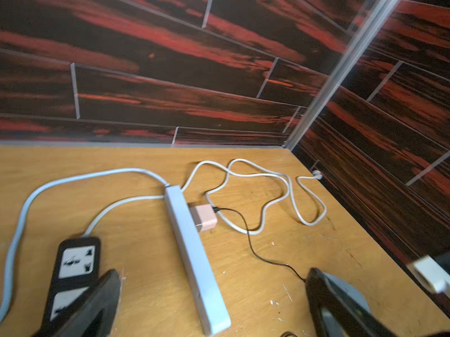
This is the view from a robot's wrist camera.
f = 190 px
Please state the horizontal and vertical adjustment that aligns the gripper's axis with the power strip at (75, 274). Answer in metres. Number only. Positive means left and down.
(0.163, 0.122)
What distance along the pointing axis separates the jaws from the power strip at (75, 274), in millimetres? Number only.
90
